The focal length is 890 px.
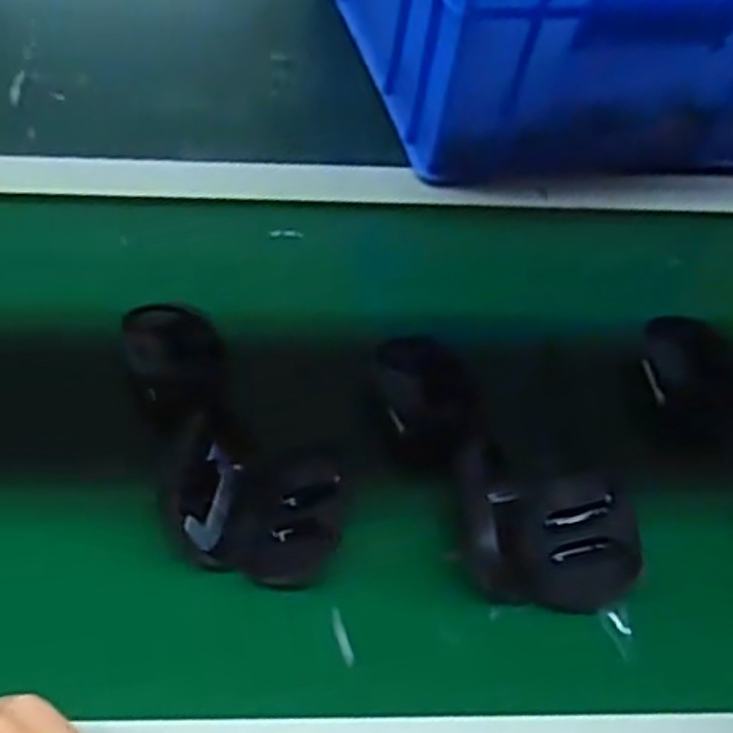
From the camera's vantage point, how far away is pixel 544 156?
72.6cm

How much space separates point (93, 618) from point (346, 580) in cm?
17.2

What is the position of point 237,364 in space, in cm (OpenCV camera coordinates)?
(-7.8, 0.0, 52.9)

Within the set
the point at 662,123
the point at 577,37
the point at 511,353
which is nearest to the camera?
the point at 511,353

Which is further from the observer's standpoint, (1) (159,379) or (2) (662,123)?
(2) (662,123)

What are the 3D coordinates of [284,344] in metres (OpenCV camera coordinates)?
(-0.051, -0.011, 0.543)

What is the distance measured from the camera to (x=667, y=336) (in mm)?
617

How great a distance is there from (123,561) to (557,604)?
0.272 meters

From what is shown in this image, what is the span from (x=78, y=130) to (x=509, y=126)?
1.056 ft

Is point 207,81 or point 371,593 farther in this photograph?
point 207,81

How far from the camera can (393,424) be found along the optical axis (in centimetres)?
53.4

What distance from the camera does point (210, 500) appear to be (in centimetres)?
46.9

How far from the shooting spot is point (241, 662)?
0.540m

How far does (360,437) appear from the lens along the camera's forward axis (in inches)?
20.60

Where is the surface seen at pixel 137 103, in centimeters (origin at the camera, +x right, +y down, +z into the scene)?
(-18.4, -20.4, 73.4)

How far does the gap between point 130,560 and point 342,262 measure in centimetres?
25.7

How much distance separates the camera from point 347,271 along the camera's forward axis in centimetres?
64.3

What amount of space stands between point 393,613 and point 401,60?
0.450 metres

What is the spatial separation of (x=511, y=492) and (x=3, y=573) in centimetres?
32.5

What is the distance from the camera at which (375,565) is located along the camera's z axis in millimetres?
514

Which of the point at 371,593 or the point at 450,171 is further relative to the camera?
the point at 450,171

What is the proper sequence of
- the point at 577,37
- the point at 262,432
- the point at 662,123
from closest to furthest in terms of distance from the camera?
the point at 262,432 → the point at 577,37 → the point at 662,123

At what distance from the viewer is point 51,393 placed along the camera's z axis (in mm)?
555
